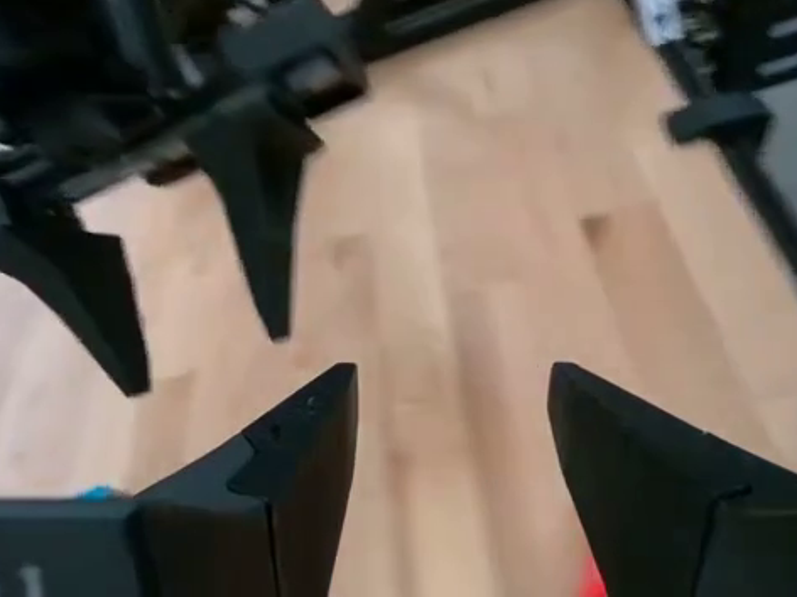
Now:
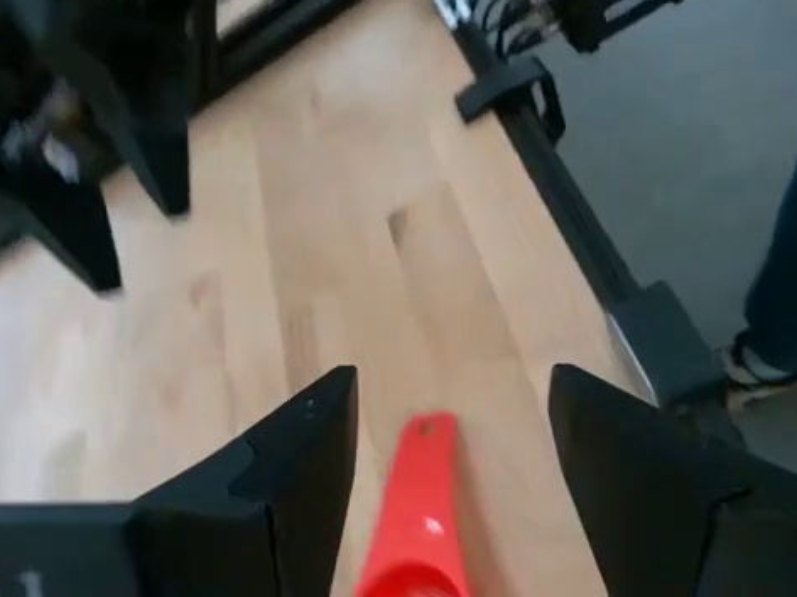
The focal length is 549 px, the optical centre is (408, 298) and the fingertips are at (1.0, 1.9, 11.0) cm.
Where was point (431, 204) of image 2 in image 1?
[634, 218]
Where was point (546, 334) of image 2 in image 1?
[777, 372]
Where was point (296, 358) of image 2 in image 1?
[465, 341]
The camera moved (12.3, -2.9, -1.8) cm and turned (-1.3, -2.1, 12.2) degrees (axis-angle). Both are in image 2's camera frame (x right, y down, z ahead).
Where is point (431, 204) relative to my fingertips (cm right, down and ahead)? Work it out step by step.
Match in image 1: (634, 218)
Lens distortion: small
Without the rotation = (634, 218) rotated by (1.3, 2.1, -12.2) degrees = (635, 155)
Shift in x = 635 − 431 = 204 px
Pixels from centre = 635 − 408 = 227 px
Depth = (focal length × move right − pixels from centre × move ahead) ÷ shift = (549 × 12.3 − 227 × (-1.8)) ÷ 204 = (6752.7 − (-408.6)) ÷ 204 = 7161.3 ÷ 204 = 35.1 cm
Right of the camera = (x − centre x) × depth ÷ focal length = (431 − 408) × 35.1 ÷ 549 = 1.5 cm
Down from the camera = (y − centre y) × depth ÷ focal length = (204 − 298) × 35.1 ÷ 549 = -6.0 cm
Offset = (right, down, depth) − fingertips = (1.5, -6.0, 35.1) − (1.0, 1.9, 11.0) = (0.5, -7.9, 24.1) cm
Would the fingertips close on that exact spot? no
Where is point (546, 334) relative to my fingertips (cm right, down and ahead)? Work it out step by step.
Match in image 1: (777, 372)
Lens distortion: small
Without the rotation = (777, 372) rotated by (1.3, 2.1, -12.2) degrees = (813, 278)
Shift in x = 813 − 546 = 267 px
Pixels from centre = 813 − 408 = 405 px
Depth = (focal length × move right − pixels from centre × move ahead) ÷ shift = (549 × 12.3 − 405 × (-1.8)) ÷ 267 = (6752.7 − (-729)) ÷ 267 = 7481.7 ÷ 267 = 28.0 cm
Right of the camera = (x − centre x) × depth ÷ focal length = (546 − 408) × 28.0 ÷ 549 = 7.0 cm
Down from the camera = (y − centre y) × depth ÷ focal length = (334 − 298) × 28.0 ÷ 549 = 1.8 cm
Offset = (right, down, depth) − fingertips = (7.0, 1.8, 28.0) − (1.0, 1.9, 11.0) = (6.0, -0.1, 17.0) cm
Would the fingertips close on that exact spot? no
